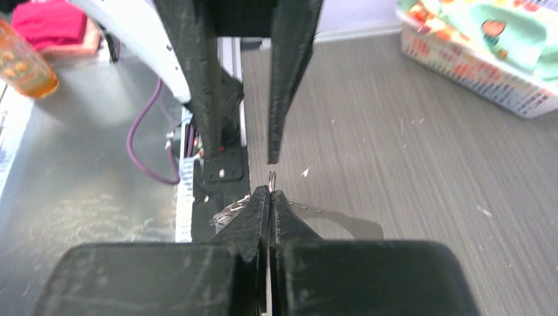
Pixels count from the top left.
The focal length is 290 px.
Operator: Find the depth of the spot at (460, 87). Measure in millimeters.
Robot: It's 564 millimeters away.
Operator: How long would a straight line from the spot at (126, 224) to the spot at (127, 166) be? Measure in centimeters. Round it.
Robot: roughly 11 centimeters
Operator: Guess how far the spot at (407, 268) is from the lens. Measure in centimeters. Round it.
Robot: Its depth is about 3 centimeters.
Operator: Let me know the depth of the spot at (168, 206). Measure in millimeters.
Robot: It's 491 millimeters away.
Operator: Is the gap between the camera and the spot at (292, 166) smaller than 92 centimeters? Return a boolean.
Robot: True
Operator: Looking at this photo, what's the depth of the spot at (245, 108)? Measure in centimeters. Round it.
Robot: Depth: 58 centimeters.
